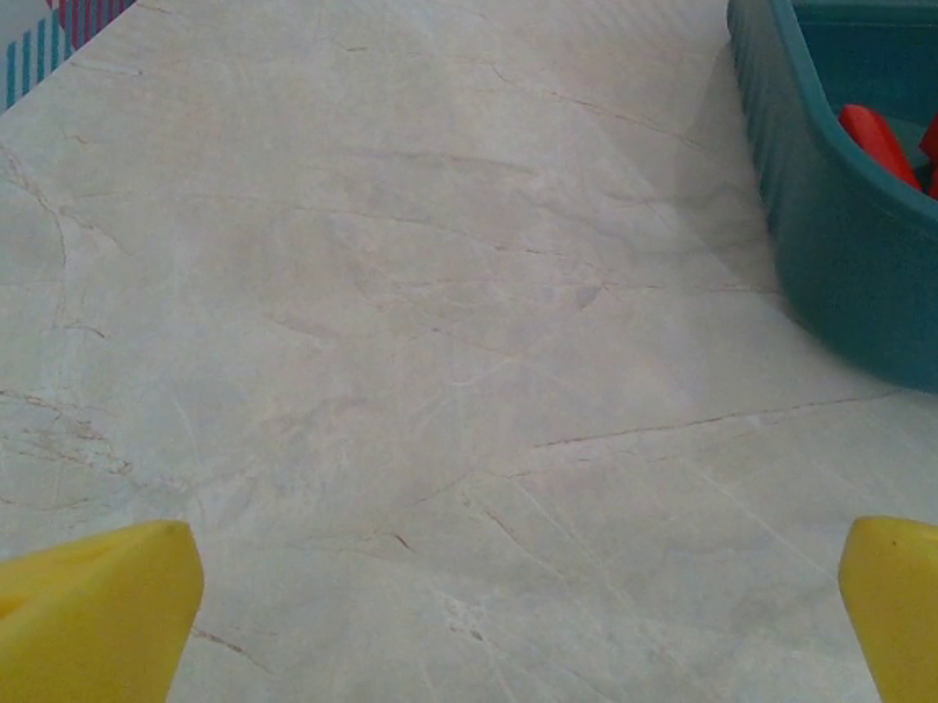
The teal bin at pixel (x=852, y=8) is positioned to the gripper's right.
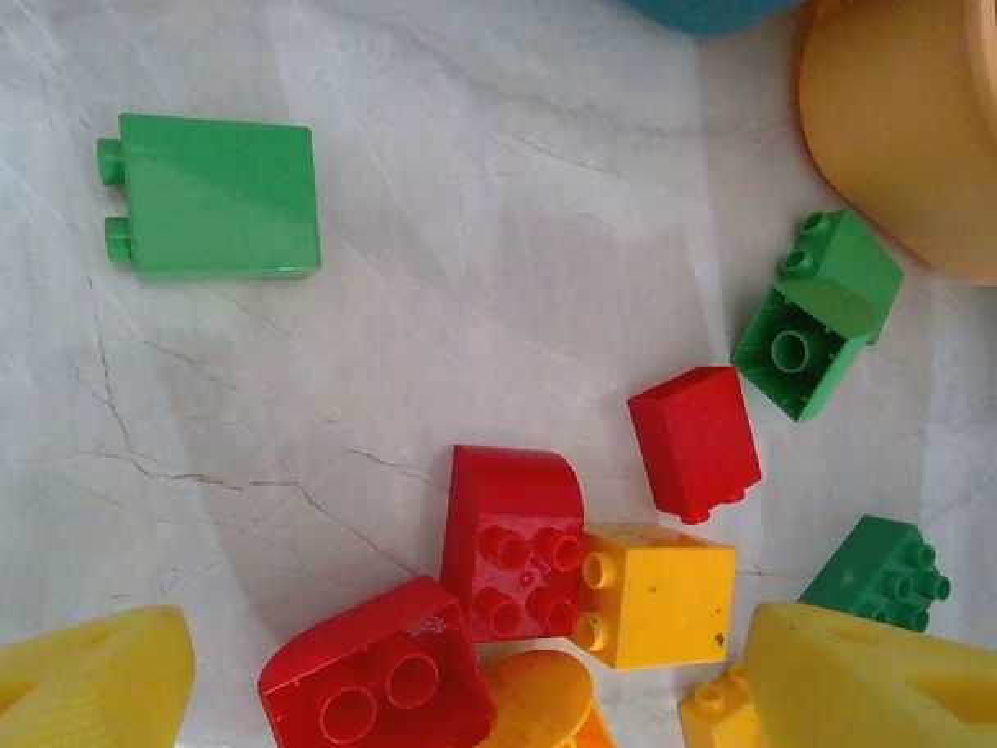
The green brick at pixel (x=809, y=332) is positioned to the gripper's right.
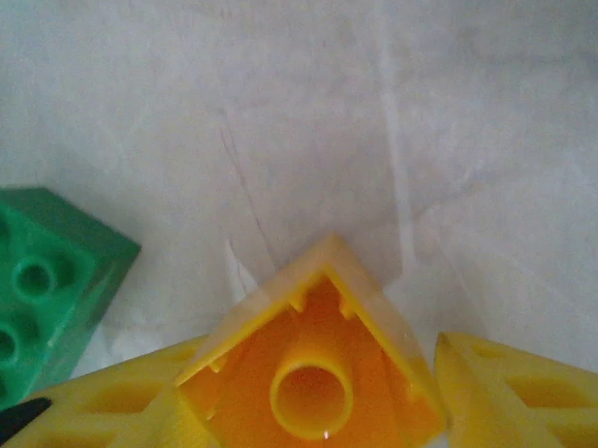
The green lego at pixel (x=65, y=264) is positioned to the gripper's left.
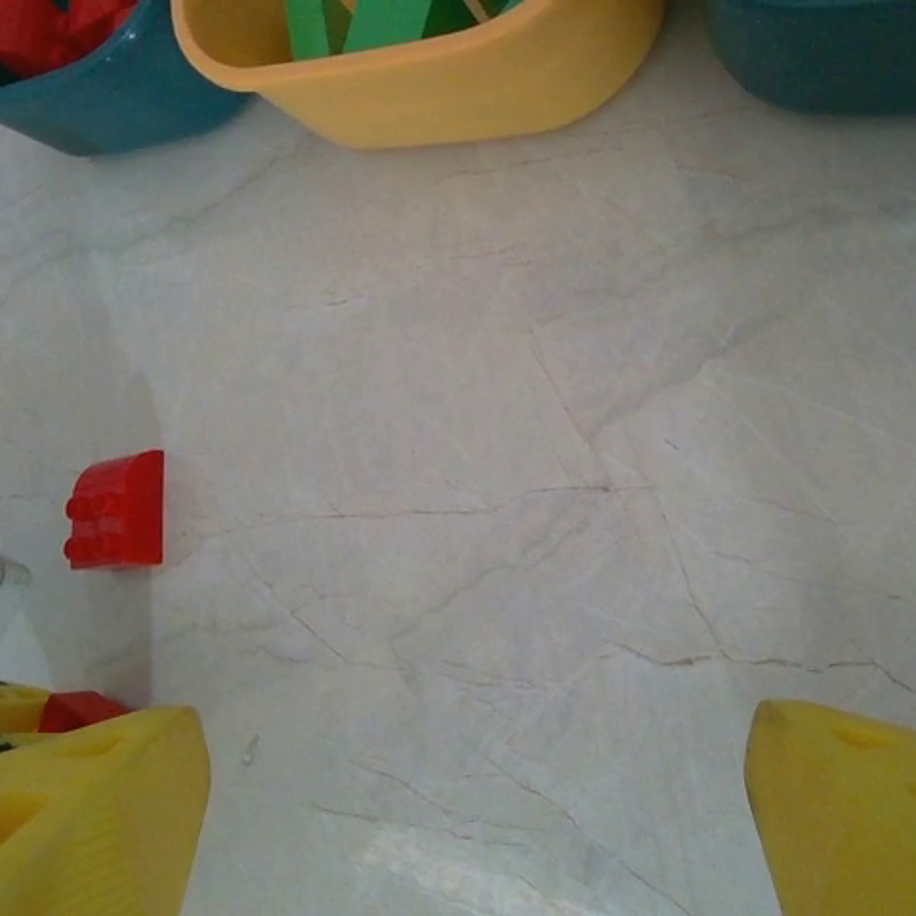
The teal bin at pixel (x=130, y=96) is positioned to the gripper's left.
